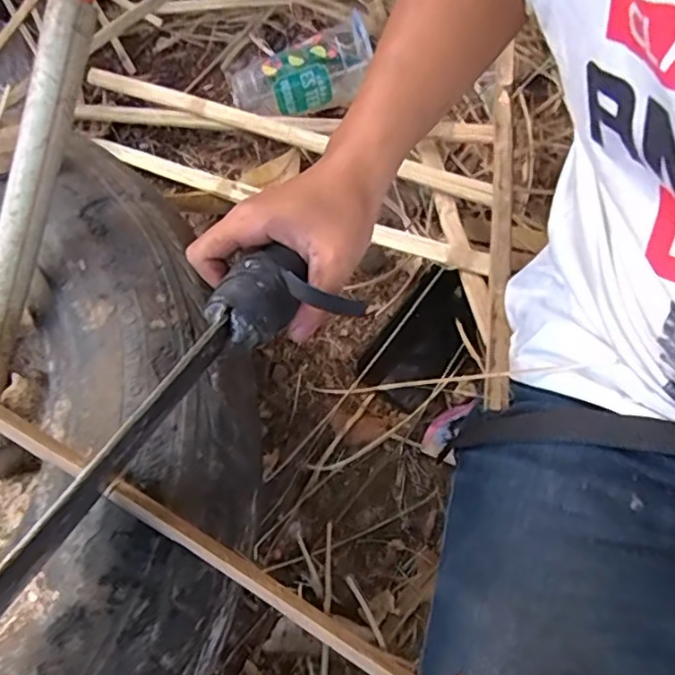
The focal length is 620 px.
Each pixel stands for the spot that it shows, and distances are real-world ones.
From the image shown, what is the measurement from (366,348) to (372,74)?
0.261 meters

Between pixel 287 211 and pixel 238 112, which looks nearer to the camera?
pixel 287 211

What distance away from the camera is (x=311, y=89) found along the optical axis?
2.274 feet

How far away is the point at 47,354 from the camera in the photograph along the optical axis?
1.280 feet

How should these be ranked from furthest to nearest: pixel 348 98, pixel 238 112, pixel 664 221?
pixel 348 98 > pixel 238 112 > pixel 664 221

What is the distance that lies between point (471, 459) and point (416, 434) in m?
0.115

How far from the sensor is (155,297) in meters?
0.377

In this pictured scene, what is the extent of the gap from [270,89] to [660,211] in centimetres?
50.2

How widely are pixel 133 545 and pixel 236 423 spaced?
0.093 meters

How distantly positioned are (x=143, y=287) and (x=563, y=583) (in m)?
0.303

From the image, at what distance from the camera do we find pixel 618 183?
324mm

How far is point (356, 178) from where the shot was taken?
0.380m

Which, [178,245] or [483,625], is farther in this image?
[178,245]

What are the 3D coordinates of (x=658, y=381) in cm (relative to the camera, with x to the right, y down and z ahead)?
(17.7, 2.5, 35.3)

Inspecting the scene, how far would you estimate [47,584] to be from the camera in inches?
11.78

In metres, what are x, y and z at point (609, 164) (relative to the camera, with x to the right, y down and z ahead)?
(0.135, -0.086, 0.323)

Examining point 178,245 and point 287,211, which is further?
point 178,245

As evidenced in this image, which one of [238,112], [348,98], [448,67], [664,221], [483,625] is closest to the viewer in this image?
[664,221]

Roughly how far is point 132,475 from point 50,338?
0.126 meters

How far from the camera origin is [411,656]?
473 mm

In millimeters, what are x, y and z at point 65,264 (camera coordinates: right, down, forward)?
(-175, -47, 391)

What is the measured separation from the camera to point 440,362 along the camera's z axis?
89.1cm

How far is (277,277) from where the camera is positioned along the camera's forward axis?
0.345 metres
